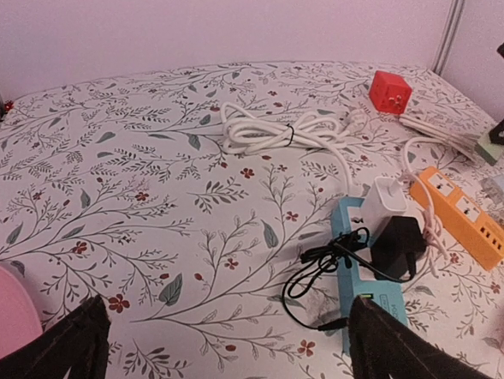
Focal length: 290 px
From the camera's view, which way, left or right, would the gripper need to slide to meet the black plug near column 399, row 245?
right
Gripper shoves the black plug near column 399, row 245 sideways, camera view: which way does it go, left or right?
right
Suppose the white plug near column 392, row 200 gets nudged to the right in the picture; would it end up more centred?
no
